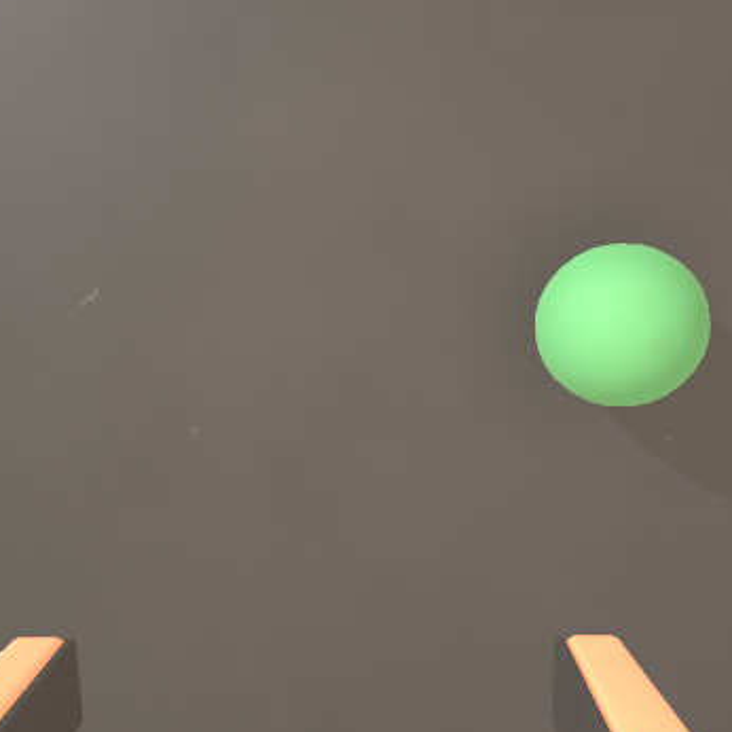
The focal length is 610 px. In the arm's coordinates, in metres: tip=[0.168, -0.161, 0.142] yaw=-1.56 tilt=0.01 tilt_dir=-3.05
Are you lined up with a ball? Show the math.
Ball: at (623, 324)
Where the gripper would land: (353, 413)
Gap right in the image ≈ 0.085 m
Gap up in the image ≈ 0.042 m
Image right, in the arm's axes = (cos(yaw), sin(yaw)) = (cos(-1.56), sin(-1.56)) = (0.011, -1.000)
Image up, in the arm's axes = (-sin(yaw), cos(yaw)) = (1.000, 0.011)
Move = gap right · image right + gap up · image up = 0.085 · (0.011, -1.000) + 0.042 · (1.000, 0.011) = (0.043, -0.085) m
Goal = tip + move = (0.168, -0.161) + (0.043, -0.085) = (0.211, -0.246) m
Distance to move = √(0.043² + (-0.085)²) = 0.095 m
Lined up (within 0.02 m)? 0.095 ≥ 0.02, so no
